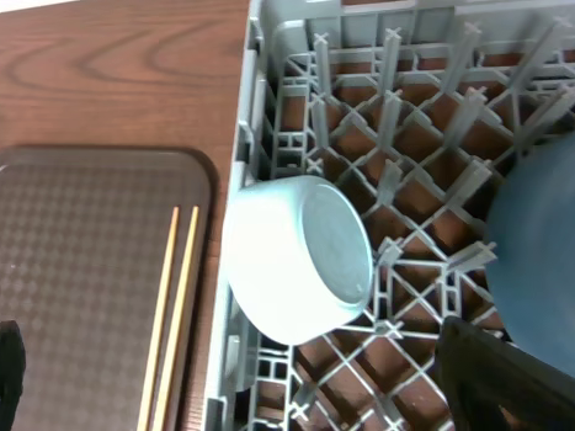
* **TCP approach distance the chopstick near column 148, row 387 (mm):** 183
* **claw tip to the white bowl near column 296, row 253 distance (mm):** 144
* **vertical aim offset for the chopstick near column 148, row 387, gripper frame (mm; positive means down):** 221
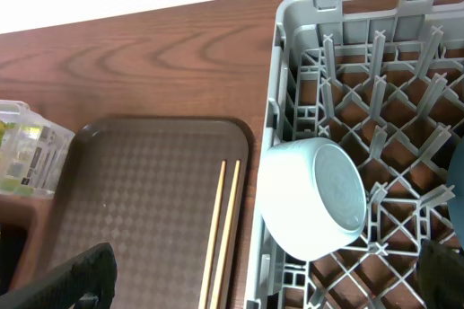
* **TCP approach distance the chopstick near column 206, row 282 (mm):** 189
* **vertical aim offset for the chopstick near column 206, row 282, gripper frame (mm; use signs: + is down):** 213
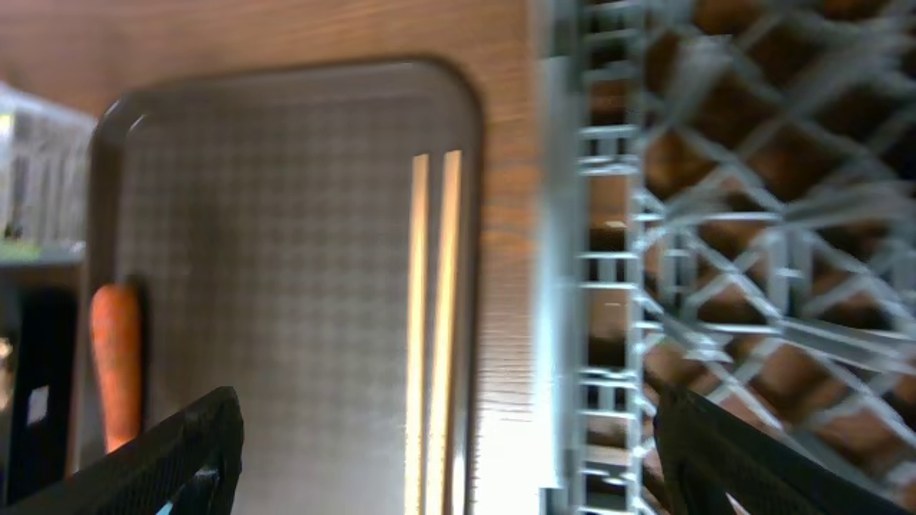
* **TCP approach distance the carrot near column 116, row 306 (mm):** 209
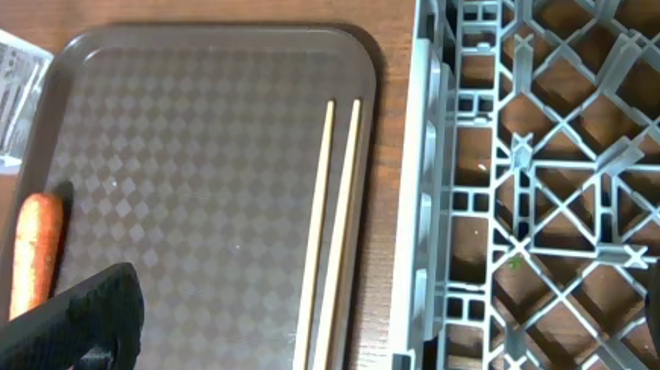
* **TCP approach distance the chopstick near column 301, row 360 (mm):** 165
